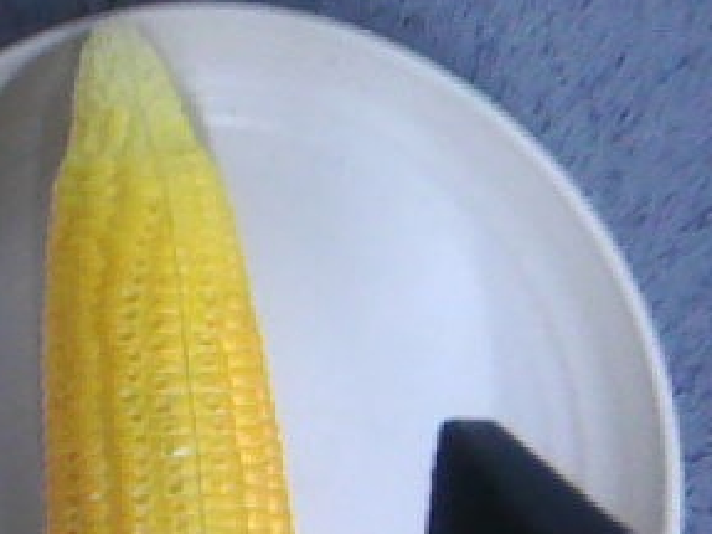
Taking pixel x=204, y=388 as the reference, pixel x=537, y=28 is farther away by 7.0 cm.
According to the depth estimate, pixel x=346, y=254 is 28.7 cm from the camera.
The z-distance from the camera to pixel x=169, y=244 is 24.4 cm.
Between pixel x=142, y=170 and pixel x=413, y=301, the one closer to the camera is pixel x=142, y=170.
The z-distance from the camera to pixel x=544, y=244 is 27.9 cm.
